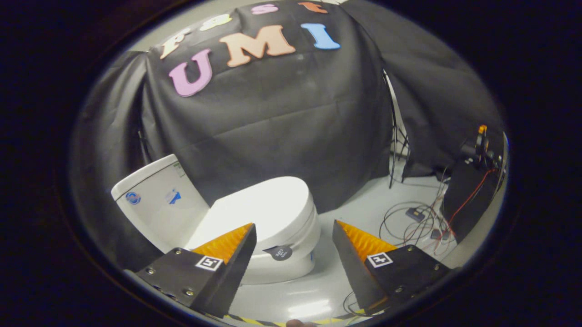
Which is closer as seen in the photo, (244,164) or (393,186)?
(244,164)

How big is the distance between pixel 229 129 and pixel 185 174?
1.165 ft

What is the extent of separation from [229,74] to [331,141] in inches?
28.36

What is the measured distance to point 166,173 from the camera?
41.5 centimetres

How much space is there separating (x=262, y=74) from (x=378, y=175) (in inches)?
43.08

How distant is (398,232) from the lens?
1.800 ft

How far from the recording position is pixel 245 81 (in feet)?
2.066

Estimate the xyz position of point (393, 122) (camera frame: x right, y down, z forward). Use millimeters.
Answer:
(687, -376, 820)

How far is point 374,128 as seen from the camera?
2.573 ft

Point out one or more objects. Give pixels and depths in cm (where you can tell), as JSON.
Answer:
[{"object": "thin dark pole", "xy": [395, 152], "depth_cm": 85.3}, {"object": "dark stand", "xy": [462, 189]}, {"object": "small dark round tag", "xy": [278, 252], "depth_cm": 22.8}]

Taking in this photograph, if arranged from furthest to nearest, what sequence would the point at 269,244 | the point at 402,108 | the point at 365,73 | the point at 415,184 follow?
the point at 415,184 > the point at 402,108 > the point at 365,73 > the point at 269,244

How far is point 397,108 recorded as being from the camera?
0.781 meters

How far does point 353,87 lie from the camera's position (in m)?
0.653

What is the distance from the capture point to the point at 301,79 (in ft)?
2.124

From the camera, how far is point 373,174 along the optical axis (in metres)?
1.020

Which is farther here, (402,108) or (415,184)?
(415,184)

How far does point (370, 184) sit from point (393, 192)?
8.48 inches

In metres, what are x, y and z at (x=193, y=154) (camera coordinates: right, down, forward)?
(-0.608, -0.103, 0.743)
